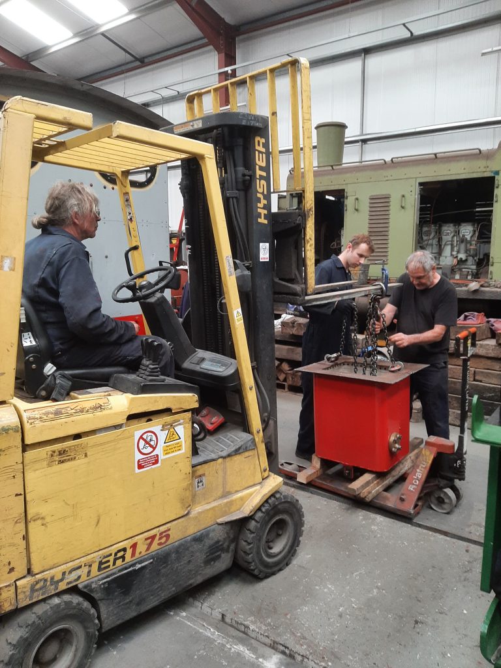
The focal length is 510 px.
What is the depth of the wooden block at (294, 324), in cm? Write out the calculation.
Opposite edges: (280, 325), (306, 325)
Real size ≈ 34.2 cm
Apparent size = 306 - 280 = 26 px
Distance = focal length × real size / apparent size = 510 × 34.2 / 26 = 670.8 cm
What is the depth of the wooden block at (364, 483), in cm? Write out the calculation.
Opposite edges: (352, 494), (376, 474)
Real size ≈ 21.9 cm
Apparent size = √((376 - 352)² + (494 - 474)²) = 31 px
Distance = focal length × real size / apparent size = 510 × 21.9 / 31 = 360.3 cm
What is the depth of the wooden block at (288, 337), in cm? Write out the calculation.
Opposite edges: (274, 337), (302, 339)
Real size ≈ 37.2 cm
Apparent size = √((302 - 274)² + (339 - 337)²) = 28 px
Distance = focal length × real size / apparent size = 510 × 37.2 / 28 = 677.6 cm
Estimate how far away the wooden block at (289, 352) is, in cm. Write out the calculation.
Opposite edges: (275, 351), (301, 354)
Real size ≈ 35.5 cm
Apparent size = √((301 - 275)² + (354 - 351)²) = 26 px
Distance = focal length × real size / apparent size = 510 × 35.5 / 26 = 696.3 cm
